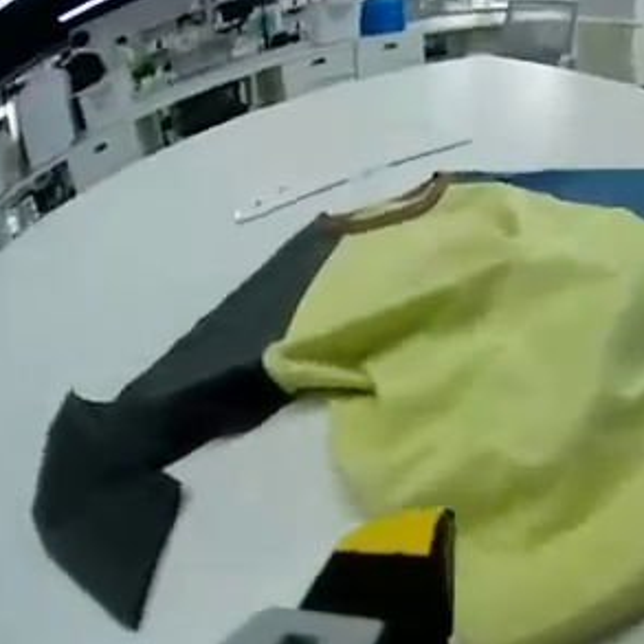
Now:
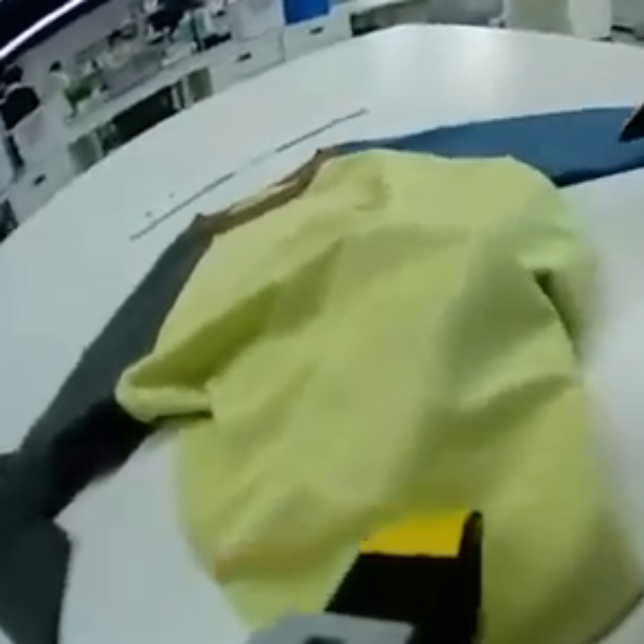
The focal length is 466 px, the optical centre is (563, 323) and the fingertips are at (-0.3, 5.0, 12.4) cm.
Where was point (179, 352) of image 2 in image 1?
[336, 334]
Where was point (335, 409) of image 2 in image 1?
[513, 393]
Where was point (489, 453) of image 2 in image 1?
[637, 433]
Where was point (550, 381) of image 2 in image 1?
out of view
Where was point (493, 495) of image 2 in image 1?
[632, 471]
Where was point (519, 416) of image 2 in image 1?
out of view
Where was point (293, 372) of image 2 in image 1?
[463, 363]
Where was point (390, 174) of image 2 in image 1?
[516, 208]
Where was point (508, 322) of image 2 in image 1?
out of view
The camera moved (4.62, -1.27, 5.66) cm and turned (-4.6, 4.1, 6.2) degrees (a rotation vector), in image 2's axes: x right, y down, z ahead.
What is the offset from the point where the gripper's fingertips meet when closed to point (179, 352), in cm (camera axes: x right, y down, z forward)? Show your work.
Same point in image 1: (336, 334)
Lens distortion: too large to triangulate
Estimated depth ~ 16.6 cm
Right of the camera ~ -18.4 cm
Down from the camera ~ 1.4 cm
From the fingertips = (right, down, depth) - fingertips = (-18.4, 1.4, 16.6) - (-0.3, 5.0, 12.4) = (-18.1, -3.6, 4.2) cm
If I closed now, would that point be between the fingertips? no
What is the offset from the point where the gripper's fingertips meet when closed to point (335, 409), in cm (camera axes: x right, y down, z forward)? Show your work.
Same point in image 1: (513, 393)
Lens distortion: too large to triangulate
Estimated depth ~ 14.9 cm
Right of the camera ~ -8.1 cm
Down from the camera ~ 3.1 cm
From the fingertips = (right, down, depth) - fingertips = (-8.1, 3.1, 14.9) - (-0.3, 5.0, 12.4) = (-7.8, -1.9, 2.5) cm
If I closed now, would that point be between the fingertips? no
